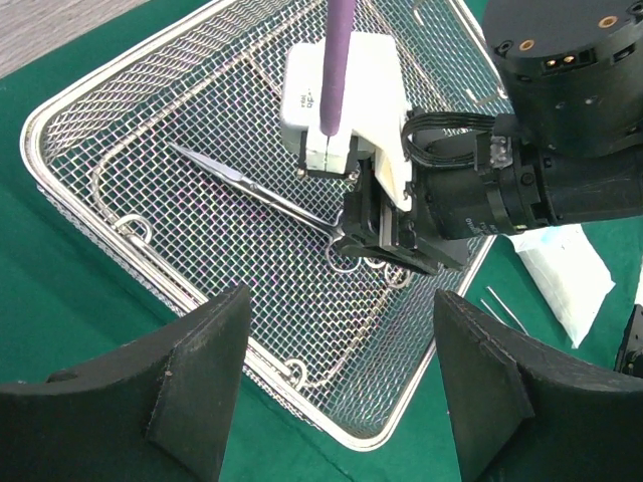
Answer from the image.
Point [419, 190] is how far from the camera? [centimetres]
21.9 cm
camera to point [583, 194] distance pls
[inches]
7.1 in
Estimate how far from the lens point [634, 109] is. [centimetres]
13.7 cm
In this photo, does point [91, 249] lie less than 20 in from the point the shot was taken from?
Yes
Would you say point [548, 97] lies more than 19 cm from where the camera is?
No
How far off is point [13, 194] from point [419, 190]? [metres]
0.219 m
